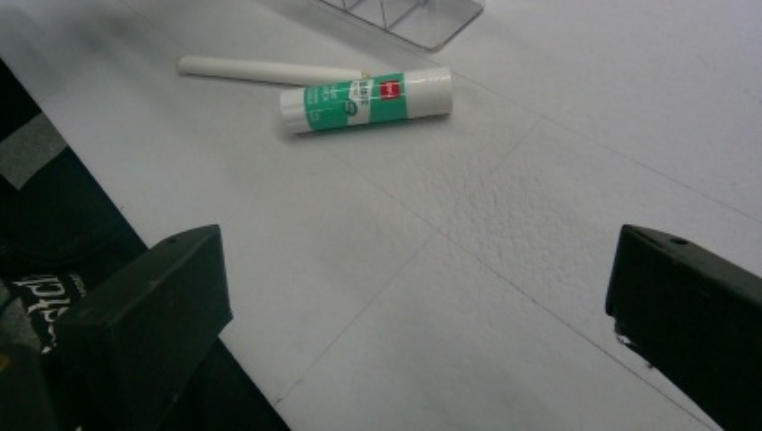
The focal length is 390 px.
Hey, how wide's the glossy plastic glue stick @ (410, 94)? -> 0.023 m, roughly.
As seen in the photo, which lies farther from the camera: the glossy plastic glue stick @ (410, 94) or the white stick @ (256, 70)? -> The farther one is the white stick.
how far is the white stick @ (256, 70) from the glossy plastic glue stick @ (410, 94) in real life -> Roughly 0.116 m in a straight line.
